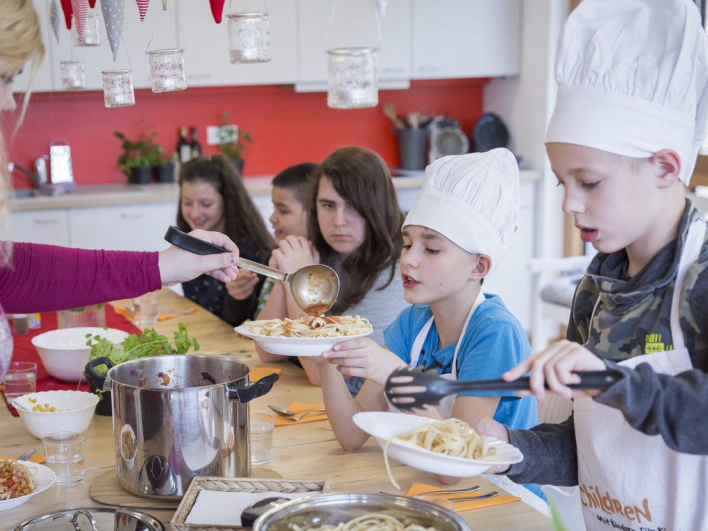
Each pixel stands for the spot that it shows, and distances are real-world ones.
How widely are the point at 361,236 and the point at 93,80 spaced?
2759 millimetres

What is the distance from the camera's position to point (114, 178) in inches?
203

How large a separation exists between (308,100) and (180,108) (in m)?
0.88

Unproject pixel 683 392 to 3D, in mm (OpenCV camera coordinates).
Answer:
(429, 165, 1031)

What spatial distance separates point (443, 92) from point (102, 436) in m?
4.50

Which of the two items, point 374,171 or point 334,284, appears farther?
point 374,171

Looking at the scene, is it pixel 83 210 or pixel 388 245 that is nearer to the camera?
pixel 388 245

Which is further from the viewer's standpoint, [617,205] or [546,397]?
[546,397]

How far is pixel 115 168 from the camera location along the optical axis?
5.15 metres

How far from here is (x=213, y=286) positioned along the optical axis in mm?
3571

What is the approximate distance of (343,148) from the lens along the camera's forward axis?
2.58 meters

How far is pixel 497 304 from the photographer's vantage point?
186cm

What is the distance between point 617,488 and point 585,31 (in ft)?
2.40

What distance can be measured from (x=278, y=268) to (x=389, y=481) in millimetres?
1187

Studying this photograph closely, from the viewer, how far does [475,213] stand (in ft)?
5.77

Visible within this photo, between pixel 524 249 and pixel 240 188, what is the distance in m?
2.50

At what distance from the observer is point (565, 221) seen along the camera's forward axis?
530 centimetres

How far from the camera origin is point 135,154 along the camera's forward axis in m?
5.15

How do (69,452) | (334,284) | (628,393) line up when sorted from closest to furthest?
(628,393), (69,452), (334,284)

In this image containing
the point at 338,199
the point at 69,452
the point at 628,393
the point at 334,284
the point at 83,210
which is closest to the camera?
the point at 628,393

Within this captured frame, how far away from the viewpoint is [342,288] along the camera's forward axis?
2.59 metres

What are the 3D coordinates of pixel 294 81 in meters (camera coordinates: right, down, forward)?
(-0.38, -1.16, 5.00)

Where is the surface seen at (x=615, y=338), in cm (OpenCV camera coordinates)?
(43, 12, 130)
